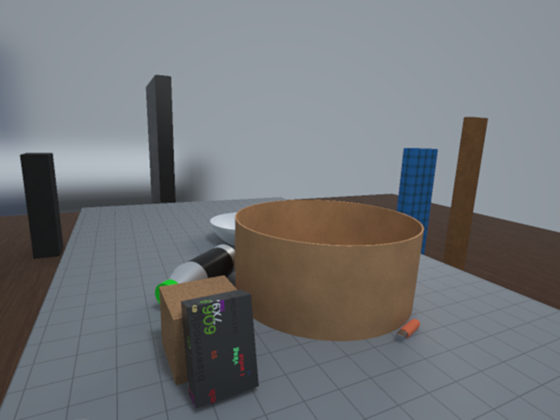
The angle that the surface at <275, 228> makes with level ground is 89 degrees.
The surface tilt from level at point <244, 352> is 76 degrees.
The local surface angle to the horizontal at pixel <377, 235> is 89 degrees.
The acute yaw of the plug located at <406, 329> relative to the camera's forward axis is 44 degrees.
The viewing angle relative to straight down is 77 degrees.
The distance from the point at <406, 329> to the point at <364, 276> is 8 cm.
